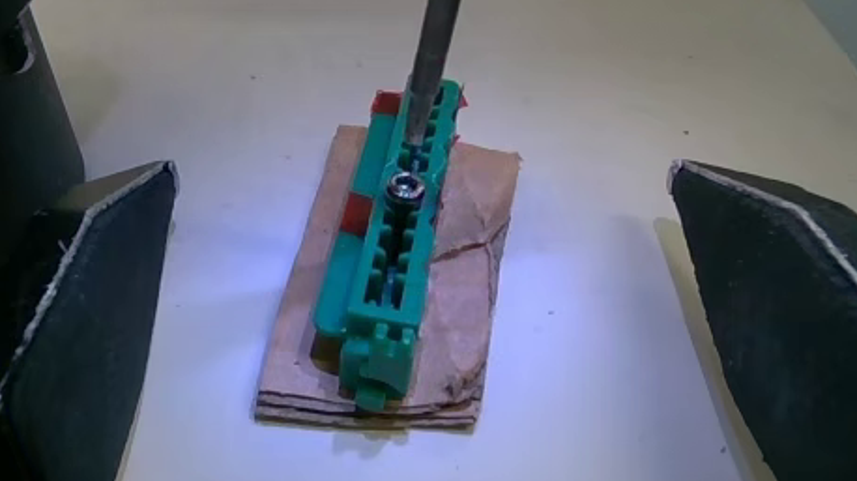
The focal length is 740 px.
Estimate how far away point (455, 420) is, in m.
0.090
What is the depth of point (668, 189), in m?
0.110
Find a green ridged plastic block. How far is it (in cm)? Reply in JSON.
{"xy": [371, 302], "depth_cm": 8.8}
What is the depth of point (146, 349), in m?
0.091
